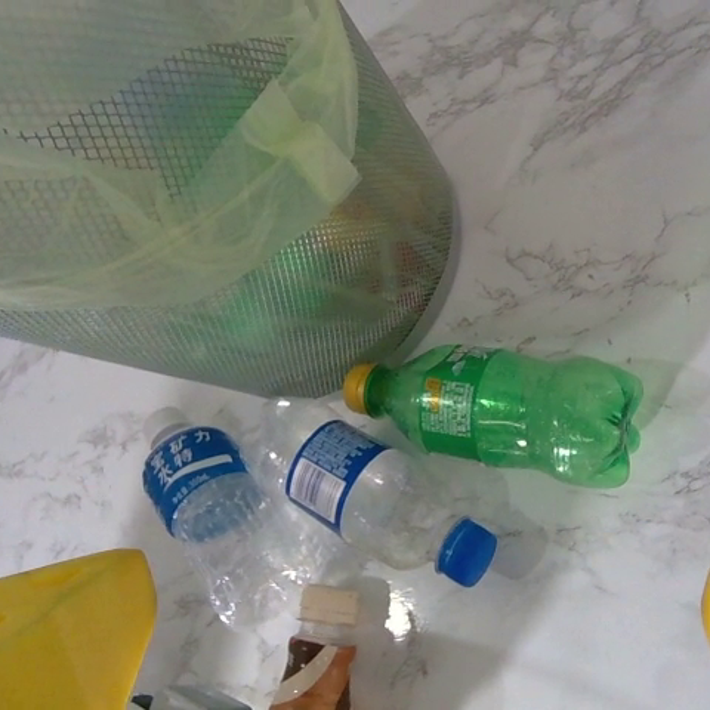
Which way the green bottle located at (522, 414) moves to reach the bin located at (249, 281), left or right in the image: left.
Considering only the image's vertical axis, the way the green bottle located at (522, 414) lies from the bin located at (249, 281) is down.
